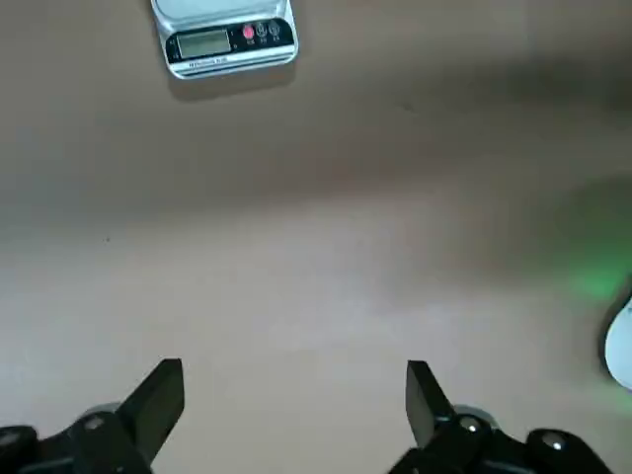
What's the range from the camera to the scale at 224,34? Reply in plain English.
From the viewpoint of this photo, the scale at 224,34 is 0.419 metres away.
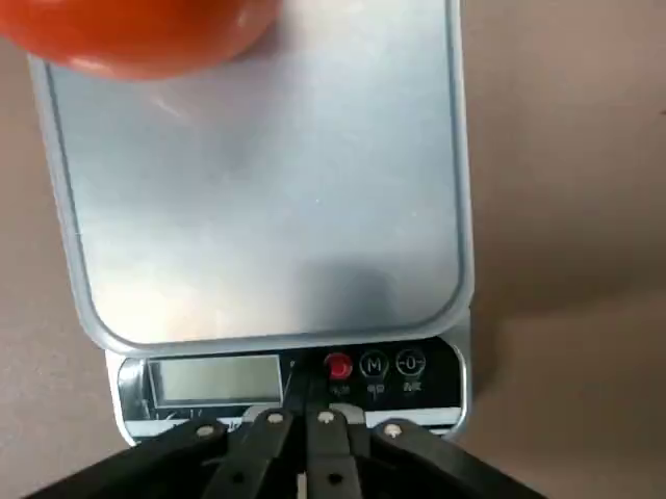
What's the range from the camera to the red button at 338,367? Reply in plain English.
From the viewpoint of this photo, the red button at 338,367 is 0.161 metres away.
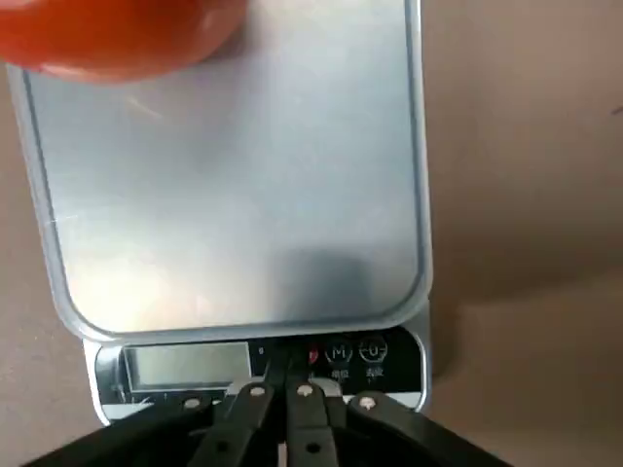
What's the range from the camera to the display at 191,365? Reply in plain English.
From the viewpoint of this photo, the display at 191,365 is 0.162 metres away.
